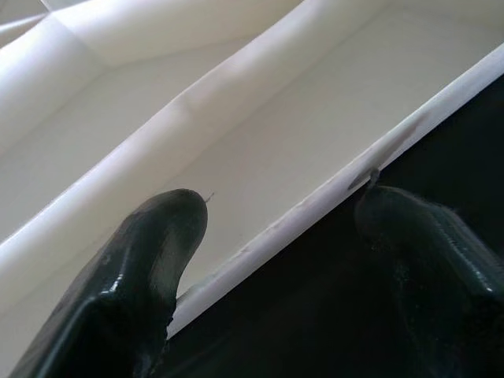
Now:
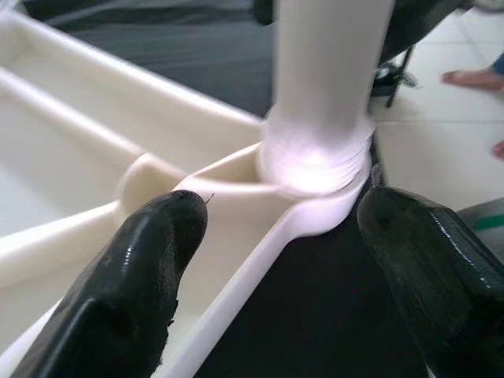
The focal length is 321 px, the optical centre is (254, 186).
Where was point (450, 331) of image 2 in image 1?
on the gripper
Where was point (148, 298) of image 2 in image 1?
on the gripper
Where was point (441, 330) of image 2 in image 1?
on the gripper
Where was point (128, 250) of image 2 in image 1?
on the gripper
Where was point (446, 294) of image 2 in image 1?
on the gripper
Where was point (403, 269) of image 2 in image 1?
on the gripper
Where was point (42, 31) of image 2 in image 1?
out of view
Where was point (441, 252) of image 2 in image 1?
on the gripper
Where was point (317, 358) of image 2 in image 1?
out of view
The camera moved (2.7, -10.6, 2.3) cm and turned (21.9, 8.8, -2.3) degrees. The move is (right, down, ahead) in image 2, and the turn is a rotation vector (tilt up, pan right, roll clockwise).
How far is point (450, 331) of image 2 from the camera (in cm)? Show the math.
Match in image 1: it moves with the camera, so can't triangulate
Depth ≈ 6.1 cm
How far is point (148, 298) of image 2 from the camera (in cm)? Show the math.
Match in image 1: it moves with the camera, so can't triangulate
Depth ≈ 6.2 cm
